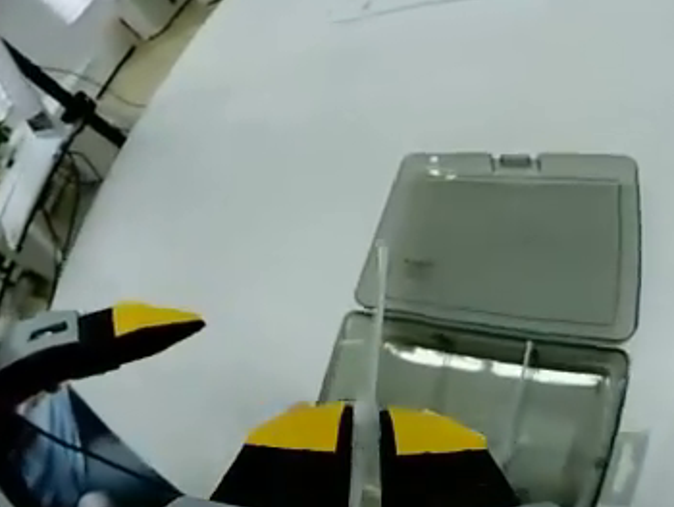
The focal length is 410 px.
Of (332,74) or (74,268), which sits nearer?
(332,74)

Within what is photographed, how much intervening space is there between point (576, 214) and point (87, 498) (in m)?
0.972

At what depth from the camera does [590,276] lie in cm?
19.1

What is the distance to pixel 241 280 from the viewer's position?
1.205 ft

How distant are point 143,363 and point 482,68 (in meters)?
0.453

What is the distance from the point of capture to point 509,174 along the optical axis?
0.244m

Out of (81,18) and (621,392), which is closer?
(621,392)

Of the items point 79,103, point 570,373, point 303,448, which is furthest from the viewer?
point 79,103

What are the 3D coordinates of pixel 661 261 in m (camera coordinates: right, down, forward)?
(0.197, 0.009, 0.191)

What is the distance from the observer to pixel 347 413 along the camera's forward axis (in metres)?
0.104

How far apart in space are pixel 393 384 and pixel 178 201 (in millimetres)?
367

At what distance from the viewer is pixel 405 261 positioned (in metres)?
0.255

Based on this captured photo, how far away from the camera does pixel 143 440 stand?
35.3 centimetres

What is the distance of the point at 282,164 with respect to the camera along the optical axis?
15.99 inches

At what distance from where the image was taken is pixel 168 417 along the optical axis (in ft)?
1.139

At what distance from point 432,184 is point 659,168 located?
0.543ft

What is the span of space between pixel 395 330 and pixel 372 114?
0.711 ft

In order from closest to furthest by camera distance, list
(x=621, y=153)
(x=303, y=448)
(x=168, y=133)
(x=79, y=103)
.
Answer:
(x=303, y=448), (x=621, y=153), (x=168, y=133), (x=79, y=103)

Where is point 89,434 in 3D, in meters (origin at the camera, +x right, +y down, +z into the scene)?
(-0.636, 0.470, 0.830)

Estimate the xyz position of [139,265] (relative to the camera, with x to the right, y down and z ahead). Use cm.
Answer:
(-25.1, 1.8, 47.7)

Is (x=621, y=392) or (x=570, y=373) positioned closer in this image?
(x=621, y=392)

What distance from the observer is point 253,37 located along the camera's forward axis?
603mm

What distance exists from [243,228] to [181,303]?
0.338 feet
